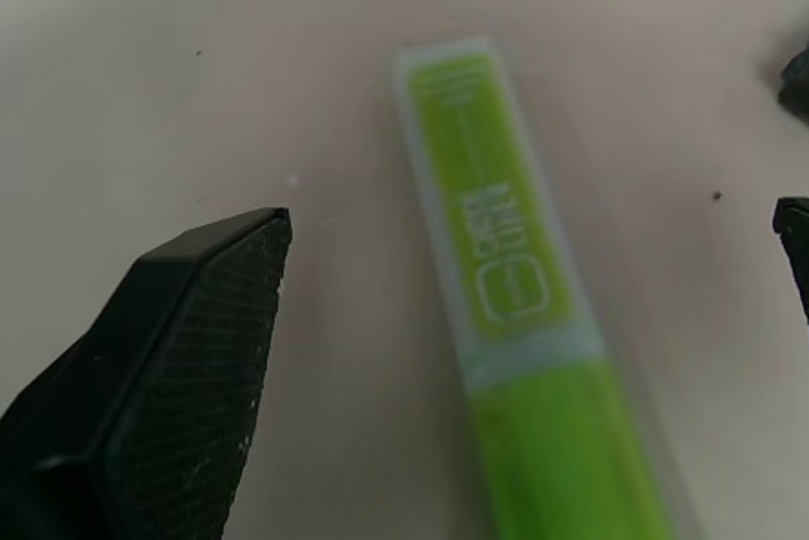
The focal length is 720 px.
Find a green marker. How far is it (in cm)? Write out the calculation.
Pixel: (522, 311)
Edges: (454, 340), (589, 308)
Span in pixels = sqrt((589 - 454)^2 + (340 - 308)^2) = 139 px
Actual span: about 2.5 cm
Depth = focal length * actual span / span in pixels = 720 * 2.5 / 139 = 12.9 cm
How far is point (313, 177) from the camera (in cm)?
15.4
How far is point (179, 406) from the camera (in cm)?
6.5
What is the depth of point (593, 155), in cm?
15.7
